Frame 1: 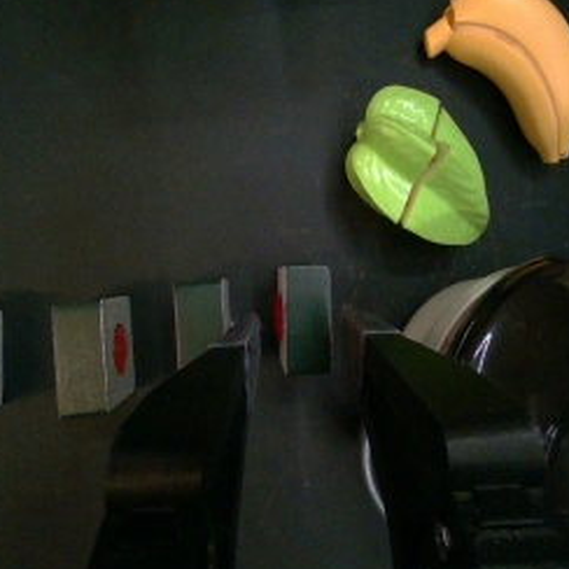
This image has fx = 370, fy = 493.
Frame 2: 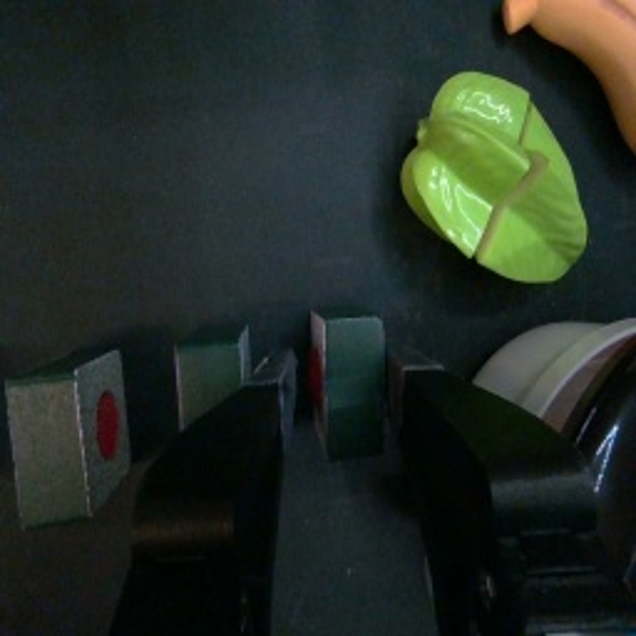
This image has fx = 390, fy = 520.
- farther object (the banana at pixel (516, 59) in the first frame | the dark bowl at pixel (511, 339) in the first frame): banana
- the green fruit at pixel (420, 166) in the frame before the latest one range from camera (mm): 172
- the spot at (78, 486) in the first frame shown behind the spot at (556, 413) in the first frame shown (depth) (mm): 56
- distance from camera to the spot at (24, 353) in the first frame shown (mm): 194
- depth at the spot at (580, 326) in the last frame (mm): 153
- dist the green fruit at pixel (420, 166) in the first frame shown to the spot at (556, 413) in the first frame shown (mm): 94
